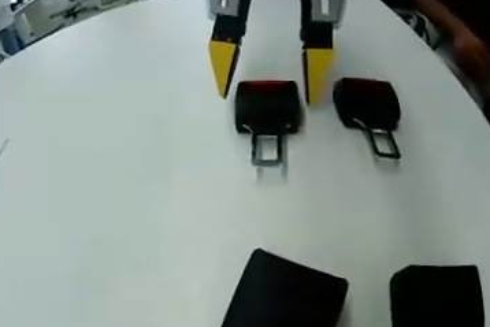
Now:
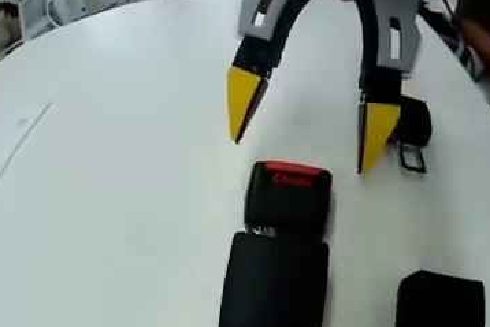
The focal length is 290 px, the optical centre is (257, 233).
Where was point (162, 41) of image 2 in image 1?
[115, 54]
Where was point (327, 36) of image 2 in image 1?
[284, 27]
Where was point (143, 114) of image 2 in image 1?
[102, 133]
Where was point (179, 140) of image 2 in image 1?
[142, 156]
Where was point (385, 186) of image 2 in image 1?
[360, 175]
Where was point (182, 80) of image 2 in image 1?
[139, 91]
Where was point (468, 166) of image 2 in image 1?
[444, 143]
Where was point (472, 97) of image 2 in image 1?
[439, 72]
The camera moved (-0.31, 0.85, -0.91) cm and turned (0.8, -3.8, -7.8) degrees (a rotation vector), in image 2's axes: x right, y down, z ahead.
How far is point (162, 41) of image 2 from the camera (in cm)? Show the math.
Match in image 1: (115, 54)
Lens distortion: too large to triangulate
Estimated depth ~ 32.6 cm
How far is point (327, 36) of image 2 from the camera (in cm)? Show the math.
Match in image 1: (284, 27)
Lens distortion: too large to triangulate
Estimated depth ~ 31.7 cm
